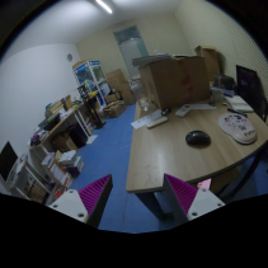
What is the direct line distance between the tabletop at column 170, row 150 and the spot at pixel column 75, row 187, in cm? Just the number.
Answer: 149
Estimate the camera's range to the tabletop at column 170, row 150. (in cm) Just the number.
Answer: 40
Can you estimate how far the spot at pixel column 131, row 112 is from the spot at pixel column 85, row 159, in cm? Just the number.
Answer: 163
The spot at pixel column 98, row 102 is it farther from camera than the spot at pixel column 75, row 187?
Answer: Yes.
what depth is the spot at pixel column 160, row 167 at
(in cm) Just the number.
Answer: 36
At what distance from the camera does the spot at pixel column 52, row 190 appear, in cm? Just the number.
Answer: 117
